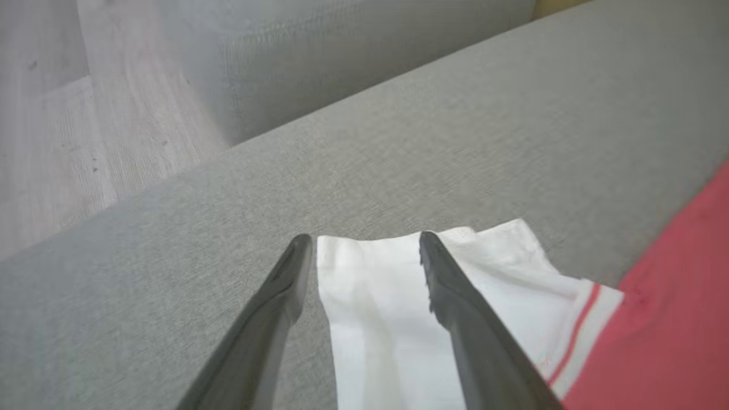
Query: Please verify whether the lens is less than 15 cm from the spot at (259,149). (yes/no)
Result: no
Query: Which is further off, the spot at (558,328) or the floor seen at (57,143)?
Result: The floor seen at (57,143) is further away.
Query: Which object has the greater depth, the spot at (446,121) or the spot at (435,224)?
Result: The farther one is the spot at (446,121).
